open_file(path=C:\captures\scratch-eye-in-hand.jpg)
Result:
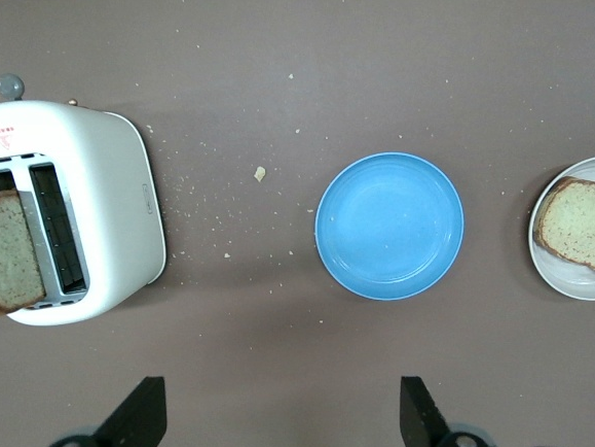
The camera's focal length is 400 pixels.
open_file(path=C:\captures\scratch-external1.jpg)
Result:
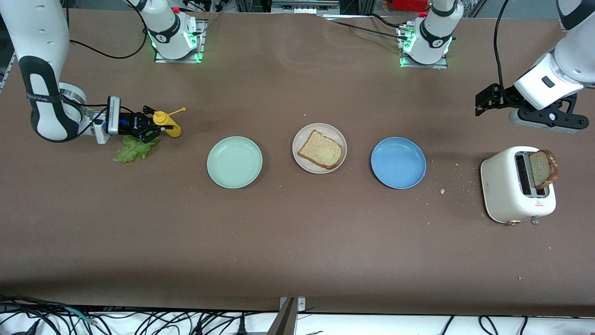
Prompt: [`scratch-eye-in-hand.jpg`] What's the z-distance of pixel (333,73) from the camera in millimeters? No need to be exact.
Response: 521

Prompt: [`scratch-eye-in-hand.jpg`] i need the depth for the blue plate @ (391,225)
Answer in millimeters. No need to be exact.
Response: 545

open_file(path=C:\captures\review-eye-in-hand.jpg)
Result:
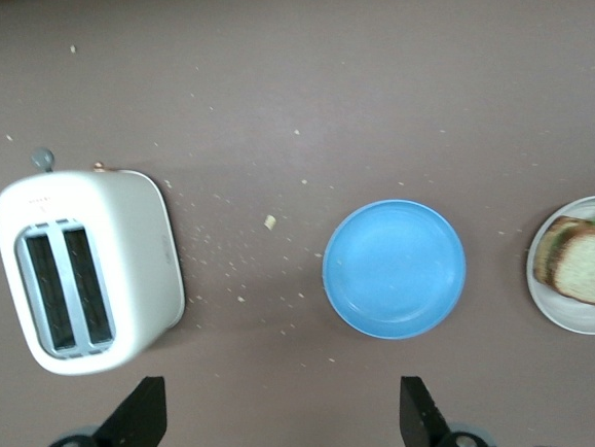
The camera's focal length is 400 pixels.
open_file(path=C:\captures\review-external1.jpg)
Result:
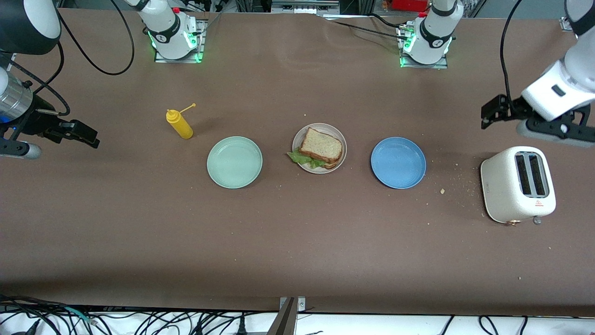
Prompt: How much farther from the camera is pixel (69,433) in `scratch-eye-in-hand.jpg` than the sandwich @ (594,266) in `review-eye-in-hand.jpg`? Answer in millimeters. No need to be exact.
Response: 84

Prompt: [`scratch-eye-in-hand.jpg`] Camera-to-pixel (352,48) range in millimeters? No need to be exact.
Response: 516

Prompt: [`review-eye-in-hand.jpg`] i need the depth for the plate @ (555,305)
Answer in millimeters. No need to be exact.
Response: 564

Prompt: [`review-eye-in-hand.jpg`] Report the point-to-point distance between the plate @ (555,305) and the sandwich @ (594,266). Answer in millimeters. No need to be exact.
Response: 79

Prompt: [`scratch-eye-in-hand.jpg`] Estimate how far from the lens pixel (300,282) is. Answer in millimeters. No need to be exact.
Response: 564

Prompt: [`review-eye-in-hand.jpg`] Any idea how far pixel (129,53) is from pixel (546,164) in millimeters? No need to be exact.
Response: 608

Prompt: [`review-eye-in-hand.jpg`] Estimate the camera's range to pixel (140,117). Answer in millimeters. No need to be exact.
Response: 570

